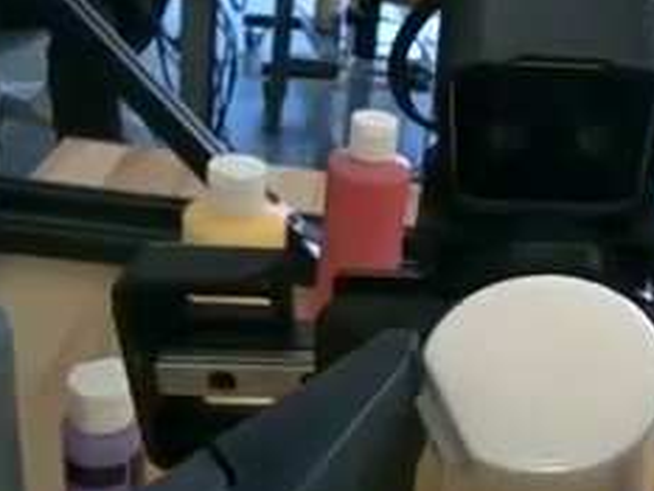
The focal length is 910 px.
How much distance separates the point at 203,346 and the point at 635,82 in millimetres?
111

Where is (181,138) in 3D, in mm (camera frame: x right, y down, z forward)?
(-88, -69, 618)

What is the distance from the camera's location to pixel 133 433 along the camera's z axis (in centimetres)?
42.5

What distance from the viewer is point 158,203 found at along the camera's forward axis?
2.354 ft

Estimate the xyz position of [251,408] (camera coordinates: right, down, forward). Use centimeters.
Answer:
(-1.6, 3.8, 22.4)

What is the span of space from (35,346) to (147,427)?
0.398 m

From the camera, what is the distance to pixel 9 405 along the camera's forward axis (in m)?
0.394

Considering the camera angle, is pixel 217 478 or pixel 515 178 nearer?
pixel 217 478

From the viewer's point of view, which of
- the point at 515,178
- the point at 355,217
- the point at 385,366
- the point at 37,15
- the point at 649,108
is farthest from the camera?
the point at 37,15

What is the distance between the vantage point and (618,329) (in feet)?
0.313

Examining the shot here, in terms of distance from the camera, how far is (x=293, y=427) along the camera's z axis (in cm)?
8.0

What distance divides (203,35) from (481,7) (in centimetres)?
150.5

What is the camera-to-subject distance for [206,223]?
1.529ft

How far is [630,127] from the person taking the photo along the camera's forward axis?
0.601 ft

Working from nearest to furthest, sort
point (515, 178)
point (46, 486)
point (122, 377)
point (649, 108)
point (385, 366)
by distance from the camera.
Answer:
point (385, 366) < point (649, 108) < point (515, 178) < point (122, 377) < point (46, 486)

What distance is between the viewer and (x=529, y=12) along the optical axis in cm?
18.0

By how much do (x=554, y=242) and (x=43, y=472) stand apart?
0.377 metres

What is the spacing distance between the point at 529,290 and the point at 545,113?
9.2 centimetres

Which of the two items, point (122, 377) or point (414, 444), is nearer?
point (414, 444)

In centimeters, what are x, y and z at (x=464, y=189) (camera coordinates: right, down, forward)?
(3.1, -1.3, 20.4)

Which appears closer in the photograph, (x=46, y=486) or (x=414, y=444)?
(x=414, y=444)

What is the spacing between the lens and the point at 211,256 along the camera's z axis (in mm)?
206

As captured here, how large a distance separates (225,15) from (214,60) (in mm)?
84
